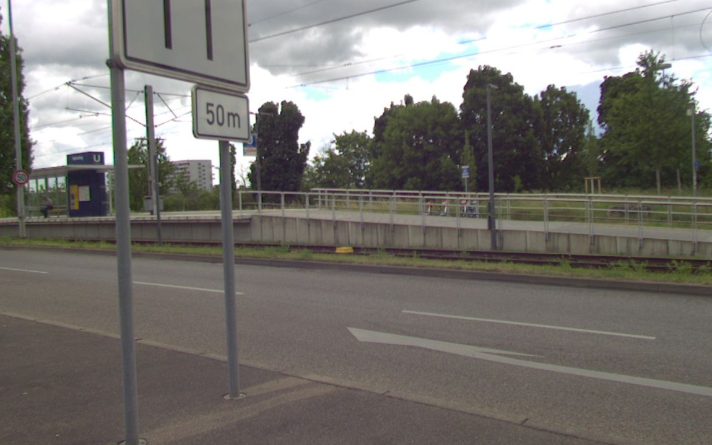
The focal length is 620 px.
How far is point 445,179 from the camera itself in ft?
139

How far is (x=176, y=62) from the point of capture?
365 centimetres

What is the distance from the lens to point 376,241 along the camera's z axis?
20629 millimetres

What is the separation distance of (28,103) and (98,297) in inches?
808

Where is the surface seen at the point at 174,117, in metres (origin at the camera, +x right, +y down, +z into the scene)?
(-9.45, -5.31, 31.80)

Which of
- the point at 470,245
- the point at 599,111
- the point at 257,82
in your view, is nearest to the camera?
the point at 257,82

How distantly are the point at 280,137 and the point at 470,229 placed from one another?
4035cm

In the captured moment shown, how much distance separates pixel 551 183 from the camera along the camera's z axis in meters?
45.8

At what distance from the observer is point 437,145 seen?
44.2 meters

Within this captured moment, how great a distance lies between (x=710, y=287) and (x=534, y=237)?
8.46 meters

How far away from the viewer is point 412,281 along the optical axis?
11.2 metres

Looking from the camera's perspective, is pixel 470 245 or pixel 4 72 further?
pixel 4 72

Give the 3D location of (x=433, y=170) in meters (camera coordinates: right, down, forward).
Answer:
(5.49, -3.60, 43.68)

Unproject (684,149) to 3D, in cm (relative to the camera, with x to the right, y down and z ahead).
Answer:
(1576, -343, 3004)

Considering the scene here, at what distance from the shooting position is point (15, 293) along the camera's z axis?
10820 mm

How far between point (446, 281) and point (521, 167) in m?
34.3

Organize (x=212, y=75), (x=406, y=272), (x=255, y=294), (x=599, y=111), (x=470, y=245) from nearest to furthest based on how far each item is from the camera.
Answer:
(x=212, y=75) → (x=255, y=294) → (x=406, y=272) → (x=470, y=245) → (x=599, y=111)

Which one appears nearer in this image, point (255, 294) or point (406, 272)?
point (255, 294)

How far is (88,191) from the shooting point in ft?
111

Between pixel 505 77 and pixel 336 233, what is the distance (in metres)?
28.6

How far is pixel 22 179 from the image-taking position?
23.6 m

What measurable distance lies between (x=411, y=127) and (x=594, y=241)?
2844cm

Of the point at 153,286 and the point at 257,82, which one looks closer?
the point at 257,82
